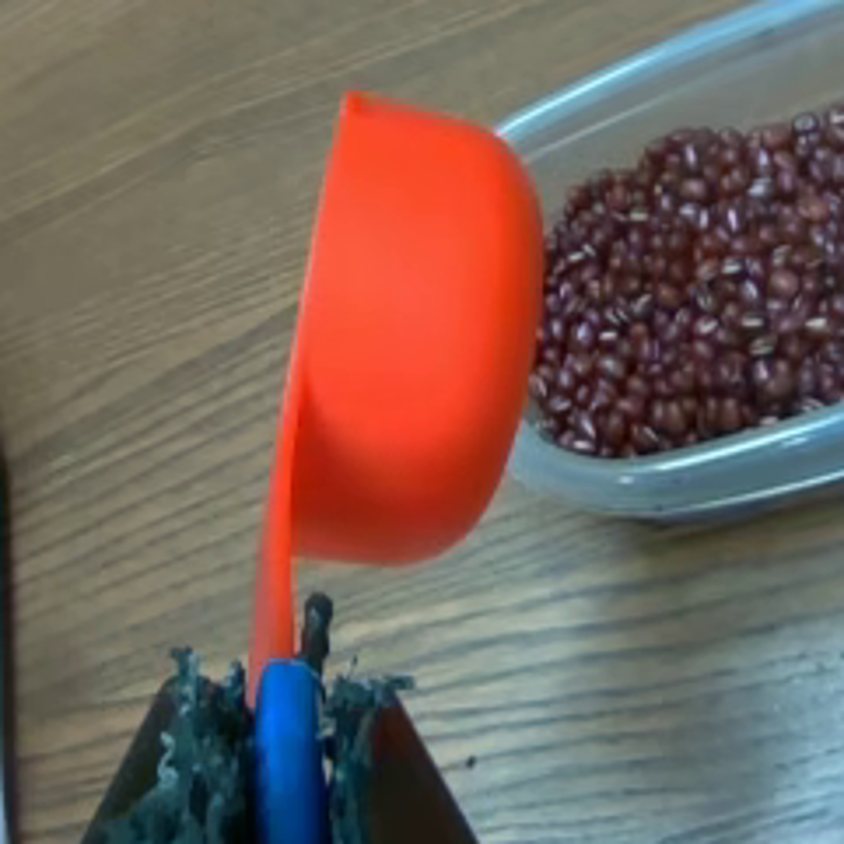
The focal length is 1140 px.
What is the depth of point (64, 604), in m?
0.380
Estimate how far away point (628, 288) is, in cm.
29.4
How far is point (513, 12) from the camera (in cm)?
42.9
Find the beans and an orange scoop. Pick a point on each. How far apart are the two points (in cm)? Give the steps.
Beans: at (796, 264), depth ≈ 27.9 cm
Orange scoop: at (414, 330), depth ≈ 12.6 cm
Gap in the image plane ≈ 10.8 cm
Depth gap = 27.9 - 12.6 = 15.3 cm
Total distance = √(gap in the image plane² + depth gap²) = √(10.8² + 15.3²) = 18.7 cm
